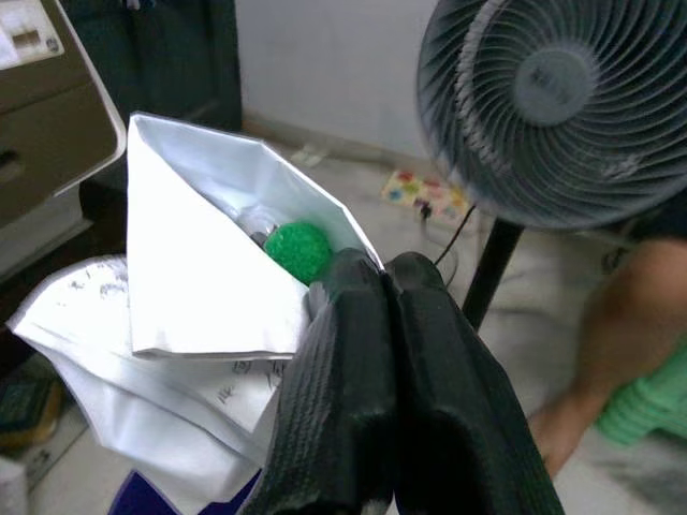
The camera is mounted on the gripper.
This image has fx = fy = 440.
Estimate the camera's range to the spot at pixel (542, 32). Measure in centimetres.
35.3 centimetres
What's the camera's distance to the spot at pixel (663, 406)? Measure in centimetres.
75.9 centimetres
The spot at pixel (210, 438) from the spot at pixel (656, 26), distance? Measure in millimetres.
392 millimetres
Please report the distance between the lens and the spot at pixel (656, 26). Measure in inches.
12.3 inches
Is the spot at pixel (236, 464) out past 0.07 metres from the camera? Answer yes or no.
yes
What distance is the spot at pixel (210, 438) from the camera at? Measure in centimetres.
9.5 centimetres
